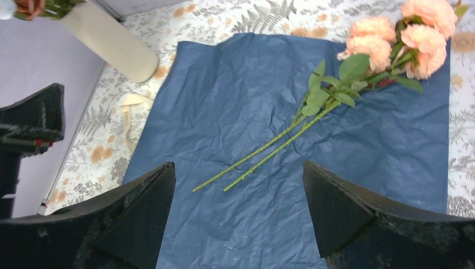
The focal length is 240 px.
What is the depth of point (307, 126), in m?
0.397
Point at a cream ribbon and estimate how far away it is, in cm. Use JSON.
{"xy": [134, 99], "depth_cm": 62.5}
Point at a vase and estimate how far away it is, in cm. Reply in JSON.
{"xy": [89, 23], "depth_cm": 48.3}
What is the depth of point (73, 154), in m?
0.662
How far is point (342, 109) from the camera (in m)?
0.396
